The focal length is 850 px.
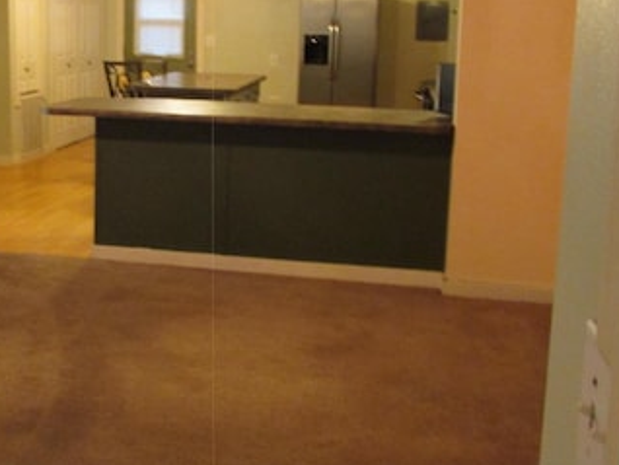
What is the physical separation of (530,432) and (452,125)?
1812 mm

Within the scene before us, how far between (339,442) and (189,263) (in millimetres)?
2154

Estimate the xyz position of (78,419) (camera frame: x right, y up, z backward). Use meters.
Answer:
(-0.82, -0.66, -2.99)

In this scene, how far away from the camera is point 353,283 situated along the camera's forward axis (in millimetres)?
4752

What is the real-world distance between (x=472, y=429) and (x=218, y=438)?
0.90 m

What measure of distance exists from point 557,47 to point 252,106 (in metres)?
1.74

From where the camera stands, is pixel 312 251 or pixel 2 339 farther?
pixel 312 251

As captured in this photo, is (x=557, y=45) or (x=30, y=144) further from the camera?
(x=30, y=144)

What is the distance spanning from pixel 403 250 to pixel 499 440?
1.78 meters

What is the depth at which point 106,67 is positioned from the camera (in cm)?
832

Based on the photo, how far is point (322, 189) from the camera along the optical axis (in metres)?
4.74

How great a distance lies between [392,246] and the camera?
476cm

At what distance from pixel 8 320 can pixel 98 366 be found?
0.72 m

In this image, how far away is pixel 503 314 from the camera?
4419 millimetres

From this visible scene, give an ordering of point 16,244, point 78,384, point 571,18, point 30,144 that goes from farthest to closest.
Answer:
point 30,144 → point 16,244 → point 571,18 → point 78,384

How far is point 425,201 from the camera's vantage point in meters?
4.67

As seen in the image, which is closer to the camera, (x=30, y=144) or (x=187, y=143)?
(x=187, y=143)

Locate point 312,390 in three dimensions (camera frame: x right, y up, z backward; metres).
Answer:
(0.00, -0.60, -3.39)

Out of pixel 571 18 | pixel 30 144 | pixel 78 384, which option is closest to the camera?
pixel 78 384

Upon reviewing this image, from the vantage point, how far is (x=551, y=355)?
78 centimetres

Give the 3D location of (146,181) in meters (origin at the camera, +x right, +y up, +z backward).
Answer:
(-0.95, 0.29, -4.88)

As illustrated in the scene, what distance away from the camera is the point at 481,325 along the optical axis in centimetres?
423

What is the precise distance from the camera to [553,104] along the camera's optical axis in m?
4.37
